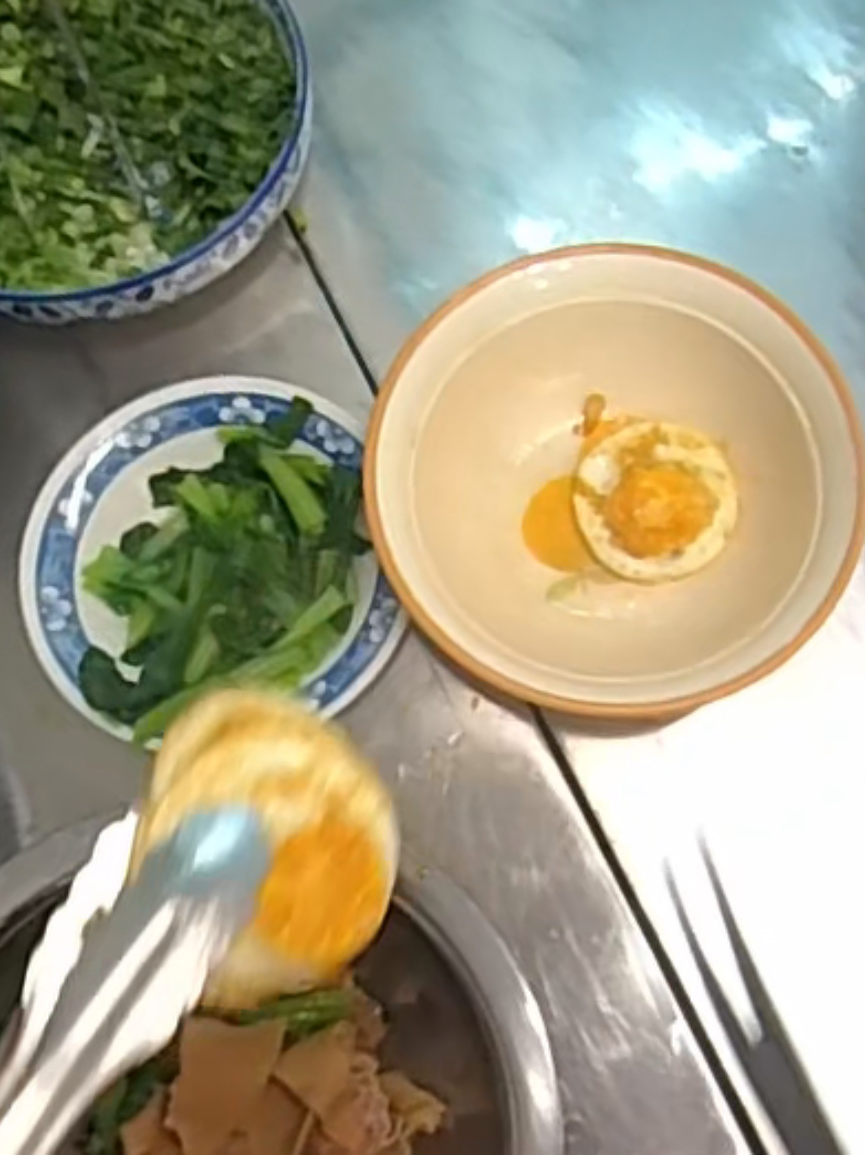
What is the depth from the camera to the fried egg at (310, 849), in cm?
40.0
